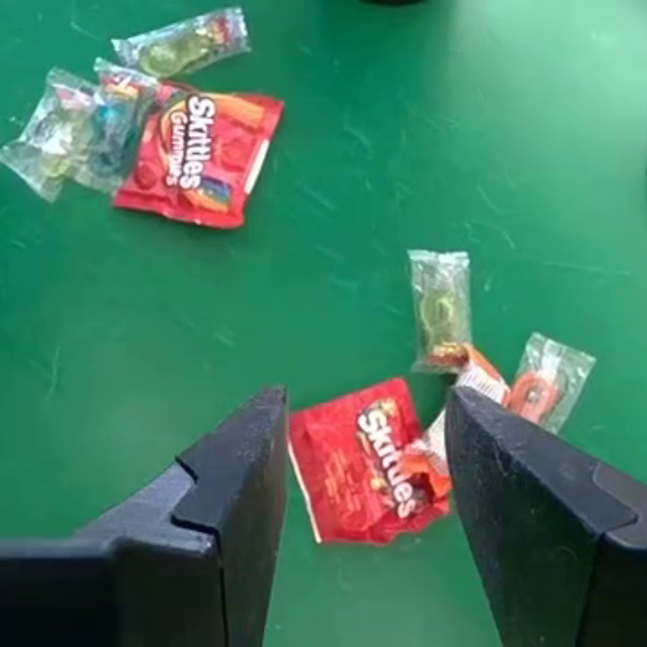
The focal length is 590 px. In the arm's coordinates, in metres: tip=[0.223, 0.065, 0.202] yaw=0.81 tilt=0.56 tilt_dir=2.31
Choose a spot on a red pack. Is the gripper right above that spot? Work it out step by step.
Red pack: at (371, 502)
Spot straight below the gripper: (328, 430)
Error right in the picture ≈ 0.022 m
Error up in the picture ≈ -0.037 m
Picture right, in the arm's axes = (cos(yaw), sin(yaw)) = (cos(0.81), sin(0.81)) = (0.689, 0.724)
Picture up, in the arm's axes = (-sin(yaw), cos(yaw)) = (-0.724, 0.689)
Move = error right * picture right + error up * picture up = 0.022 * (0.689, 0.724) + (-0.037) * (-0.724, 0.689) = (0.042, -0.010) m
Goal = tip + move = (0.223, 0.065) + (0.042, -0.010) = (0.265, 0.055) m
Distance to move = sqrt(0.042^2 + (-0.010)^2) = 0.043 m
Lined up (within 0.02 m)? 0.043 >= 0.02, so no
